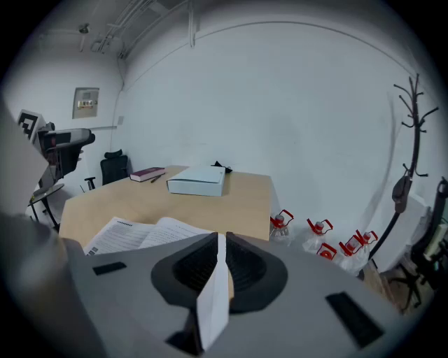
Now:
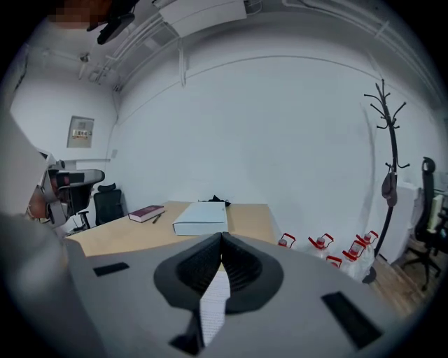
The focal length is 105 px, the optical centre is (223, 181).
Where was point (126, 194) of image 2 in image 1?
[132, 159]
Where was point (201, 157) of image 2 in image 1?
[207, 120]
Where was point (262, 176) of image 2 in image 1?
[269, 145]
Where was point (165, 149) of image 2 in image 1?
[170, 113]
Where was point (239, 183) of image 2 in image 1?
[244, 150]
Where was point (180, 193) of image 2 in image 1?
[183, 157]
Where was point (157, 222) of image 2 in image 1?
[155, 181]
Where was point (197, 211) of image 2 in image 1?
[194, 172]
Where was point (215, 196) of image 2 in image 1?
[217, 162]
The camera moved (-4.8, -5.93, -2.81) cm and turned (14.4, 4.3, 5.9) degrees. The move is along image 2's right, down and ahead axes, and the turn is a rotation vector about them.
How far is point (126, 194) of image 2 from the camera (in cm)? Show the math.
In image 1: (132, 159)
Lens distortion: too large to triangulate
Estimated depth ≈ 137.8 cm
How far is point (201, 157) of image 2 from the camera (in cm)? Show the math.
In image 1: (207, 120)
Lens distortion: too large to triangulate
Estimated depth ≈ 89.7 cm
